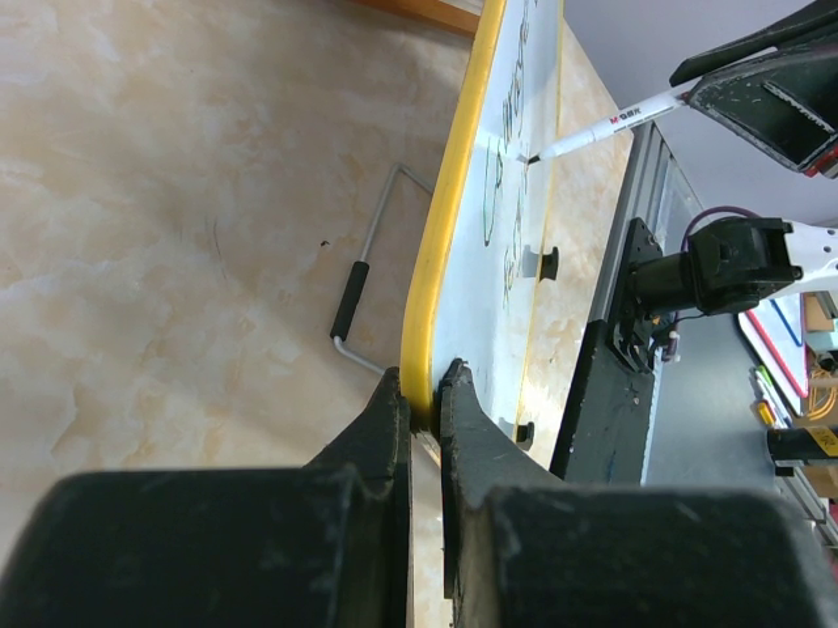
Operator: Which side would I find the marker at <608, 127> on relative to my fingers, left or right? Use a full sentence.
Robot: Relative to my fingers, the marker at <608, 127> is on my right.
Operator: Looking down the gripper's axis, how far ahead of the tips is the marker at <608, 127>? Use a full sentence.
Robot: Along where the gripper points, the separation between its tips and the marker at <608, 127> is 6.4 inches.
